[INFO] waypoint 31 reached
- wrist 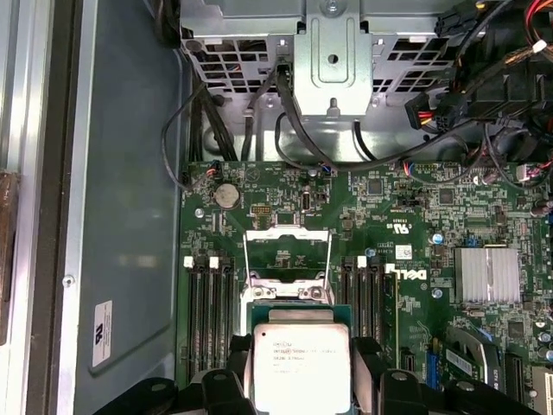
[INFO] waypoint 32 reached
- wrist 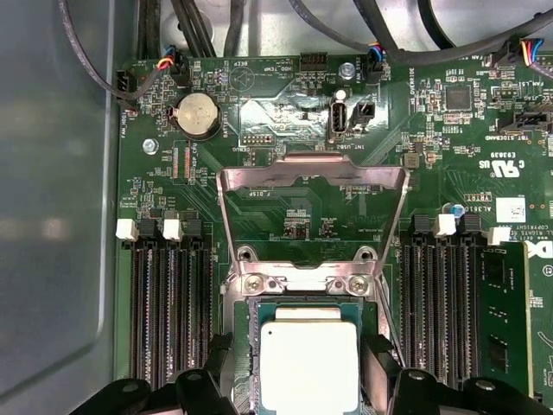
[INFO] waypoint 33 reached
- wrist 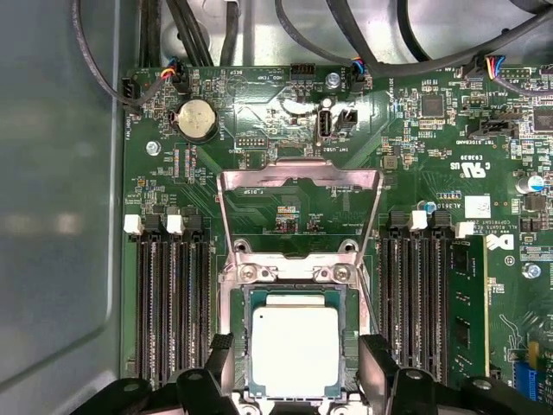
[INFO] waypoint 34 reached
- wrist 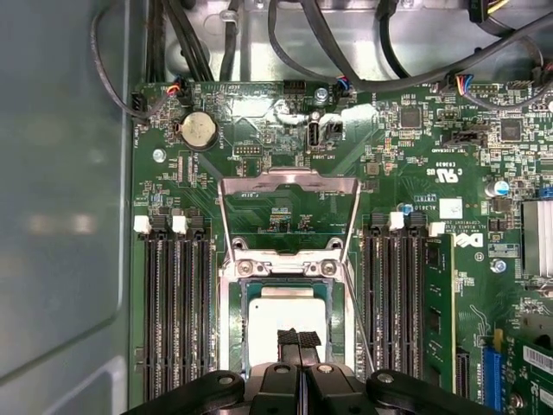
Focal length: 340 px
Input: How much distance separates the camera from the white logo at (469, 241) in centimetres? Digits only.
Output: 19.5
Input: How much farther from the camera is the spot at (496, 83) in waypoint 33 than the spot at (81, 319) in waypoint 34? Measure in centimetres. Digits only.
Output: 2.4
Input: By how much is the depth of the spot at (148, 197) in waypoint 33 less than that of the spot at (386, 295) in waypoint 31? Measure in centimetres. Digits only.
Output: 8.6
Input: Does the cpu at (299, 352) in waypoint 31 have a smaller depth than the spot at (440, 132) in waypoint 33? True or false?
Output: true
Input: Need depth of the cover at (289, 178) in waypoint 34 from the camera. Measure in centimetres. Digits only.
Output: 19.5
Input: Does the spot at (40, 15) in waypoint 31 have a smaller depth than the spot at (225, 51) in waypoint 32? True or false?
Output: false
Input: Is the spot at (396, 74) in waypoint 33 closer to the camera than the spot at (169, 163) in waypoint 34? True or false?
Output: true
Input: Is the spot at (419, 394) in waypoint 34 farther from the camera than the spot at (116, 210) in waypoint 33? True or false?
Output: false
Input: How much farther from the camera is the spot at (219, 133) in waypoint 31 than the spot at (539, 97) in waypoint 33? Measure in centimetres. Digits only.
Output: 12.7
